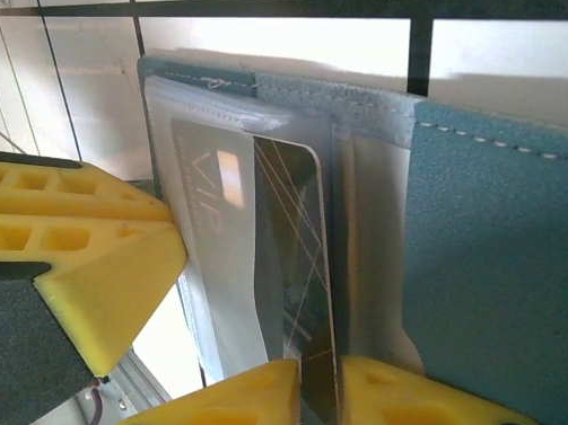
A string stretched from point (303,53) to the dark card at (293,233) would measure 0.034 m.
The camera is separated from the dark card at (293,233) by 0.084 m.
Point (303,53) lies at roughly 0.085 m from the camera.
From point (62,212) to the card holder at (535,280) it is 0.116 m.
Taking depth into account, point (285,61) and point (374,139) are 0.028 m apart.
